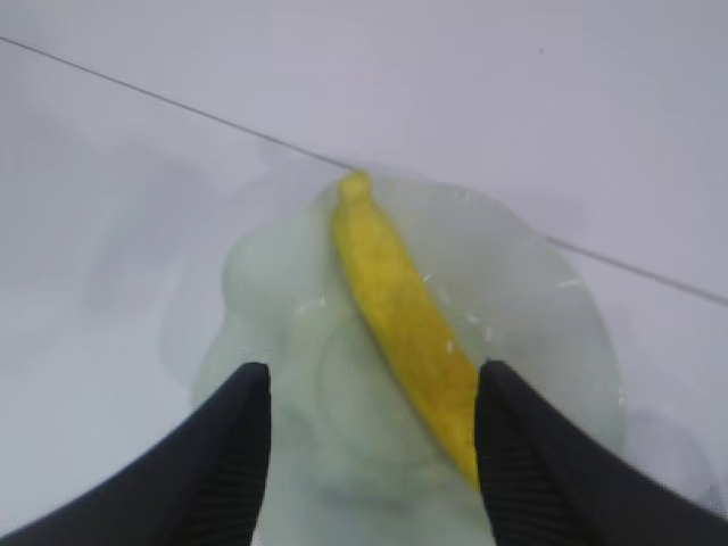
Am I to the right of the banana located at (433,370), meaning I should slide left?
no
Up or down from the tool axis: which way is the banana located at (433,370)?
You'd move down.
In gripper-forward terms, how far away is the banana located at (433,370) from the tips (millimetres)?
Around 151 millimetres forward.
